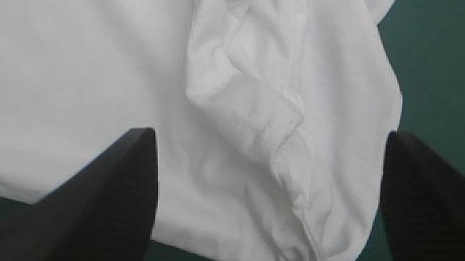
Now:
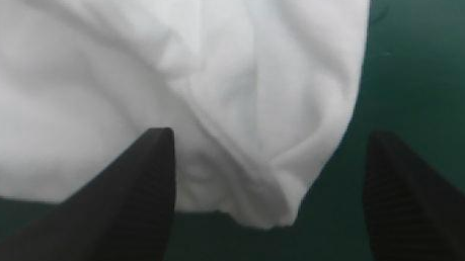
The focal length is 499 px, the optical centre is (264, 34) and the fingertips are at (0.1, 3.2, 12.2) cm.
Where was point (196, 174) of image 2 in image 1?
[287, 256]
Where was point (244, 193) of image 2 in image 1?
out of view
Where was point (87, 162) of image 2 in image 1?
[230, 237]
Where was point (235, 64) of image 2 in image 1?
[323, 208]
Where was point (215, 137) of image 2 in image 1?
[309, 239]
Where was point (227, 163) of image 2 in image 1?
[308, 253]
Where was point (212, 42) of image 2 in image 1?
[314, 197]
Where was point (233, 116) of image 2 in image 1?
[318, 232]
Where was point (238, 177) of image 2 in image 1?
out of view
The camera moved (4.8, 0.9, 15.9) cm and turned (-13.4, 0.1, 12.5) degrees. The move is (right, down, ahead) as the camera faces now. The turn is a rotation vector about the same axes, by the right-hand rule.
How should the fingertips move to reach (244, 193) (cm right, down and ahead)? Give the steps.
Same point in image 1: out of view, so can't triangulate
Depth ≈ 14.1 cm
Right of the camera = (x - centre x) · depth / focal length = (244 - 264) · 14.1 / 499 = -0.6 cm
Down from the camera = (y - centre y) · depth / focal length = (193 - 34) · 14.1 / 499 = 4.5 cm
From the fingertips = (right, down, depth) - fingertips = (-0.6, 4.5, 14.1) - (0.1, 3.2, 12.2) = (-0.7, 1.3, 1.9) cm
Would the fingertips close on that exact spot? no
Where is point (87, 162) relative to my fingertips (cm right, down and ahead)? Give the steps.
Same point in image 1: (230, 237)
Lens distortion: small
Corrected for the turn = (230, 237) rotated by (13.4, -0.1, -12.5) degrees = (261, 114)
Shift in x = 261 - 87 = 174 px
Pixels from centre = 261 - 264 = -3 px
Depth = (focal length · move right - pixels from centre · move ahead) / shift = (499 · 4.8 - (-3) · 15.9) / 174 = (2395.2 - (-47.7)) / 174 = 2442.9 / 174 = 14.0 cm
Right of the camera = (x - centre x) · depth / focal length = (87 - 264) · 14.0 / 499 = -5.0 cm
Down from the camera = (y - centre y) · depth / focal length = (162 - 34) · 14.0 / 499 = 3.6 cm
From the fingertips = (right, down, depth) - fingertips = (-5.0, 3.6, 14.0) - (0.1, 3.2, 12.2) = (-5.1, 0.4, 1.8) cm
Would the fingertips close on that exact spot? no
